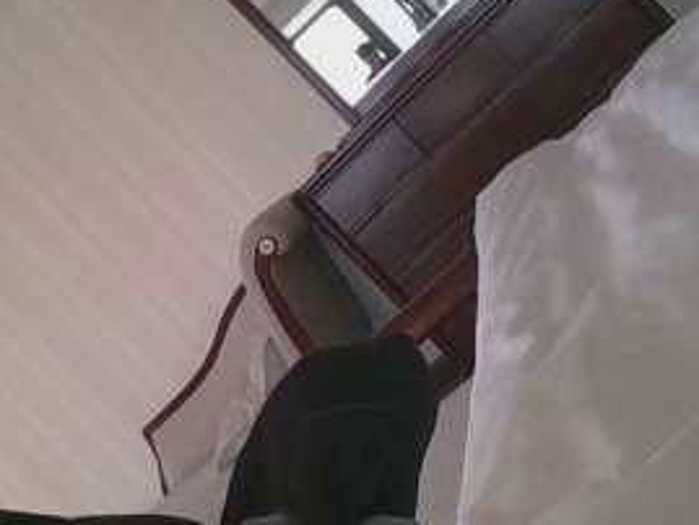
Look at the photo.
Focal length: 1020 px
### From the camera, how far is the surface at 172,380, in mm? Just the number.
3841

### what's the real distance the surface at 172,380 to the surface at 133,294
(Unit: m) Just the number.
0.360

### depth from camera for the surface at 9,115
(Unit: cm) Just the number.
371.0

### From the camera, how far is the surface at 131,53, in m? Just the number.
3.615

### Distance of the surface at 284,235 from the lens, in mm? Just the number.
2993

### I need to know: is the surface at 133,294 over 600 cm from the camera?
No

